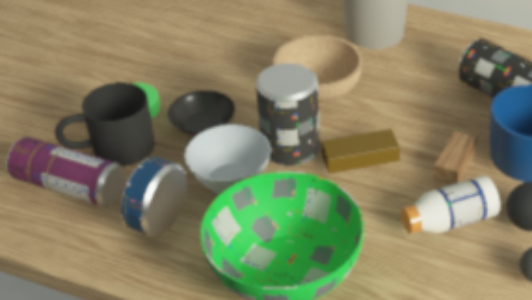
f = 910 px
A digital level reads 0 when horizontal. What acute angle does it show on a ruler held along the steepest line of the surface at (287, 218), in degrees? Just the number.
47
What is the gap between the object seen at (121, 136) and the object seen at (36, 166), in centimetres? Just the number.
1
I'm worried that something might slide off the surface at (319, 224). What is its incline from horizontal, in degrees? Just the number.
48
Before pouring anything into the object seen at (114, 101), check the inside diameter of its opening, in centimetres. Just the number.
8
